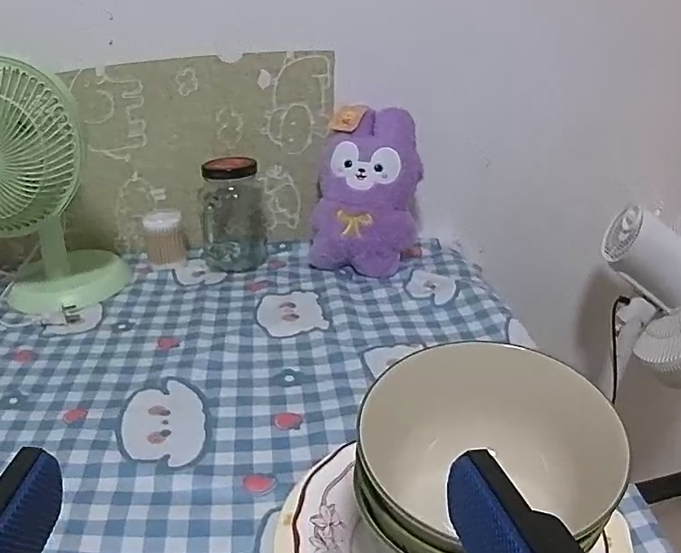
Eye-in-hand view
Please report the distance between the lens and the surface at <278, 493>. ~36.4 cm.
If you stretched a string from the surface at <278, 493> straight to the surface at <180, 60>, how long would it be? ~57.6 cm.
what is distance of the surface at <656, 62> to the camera ~77.5 cm.
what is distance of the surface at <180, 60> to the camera ~69.1 cm.
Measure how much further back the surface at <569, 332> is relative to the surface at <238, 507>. ~59.3 cm.
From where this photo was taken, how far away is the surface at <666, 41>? ~76.3 cm.
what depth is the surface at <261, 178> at ~77.3 cm.
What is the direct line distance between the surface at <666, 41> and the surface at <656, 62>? ~4.5 cm.
